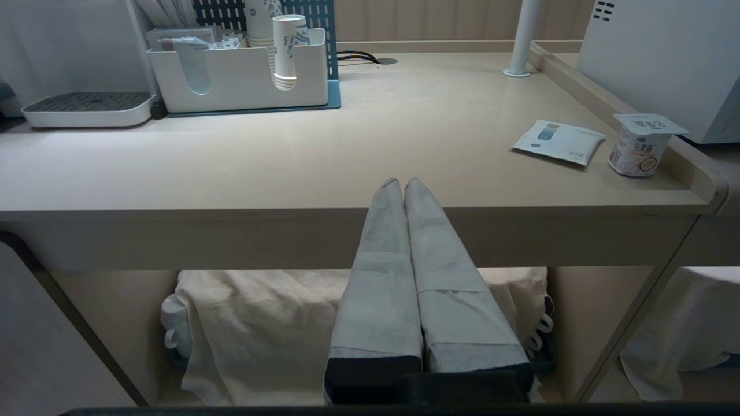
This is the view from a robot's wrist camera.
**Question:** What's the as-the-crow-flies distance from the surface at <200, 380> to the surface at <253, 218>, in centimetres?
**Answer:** 49.3 centimetres

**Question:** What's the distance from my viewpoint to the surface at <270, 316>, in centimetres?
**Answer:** 71.8 centimetres

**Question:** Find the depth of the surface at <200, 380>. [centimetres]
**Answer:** 73.5 centimetres

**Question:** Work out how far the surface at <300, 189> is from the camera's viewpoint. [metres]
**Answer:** 0.446 metres

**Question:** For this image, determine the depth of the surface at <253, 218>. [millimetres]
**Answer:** 421 millimetres

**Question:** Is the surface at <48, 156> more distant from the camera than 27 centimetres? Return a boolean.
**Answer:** true

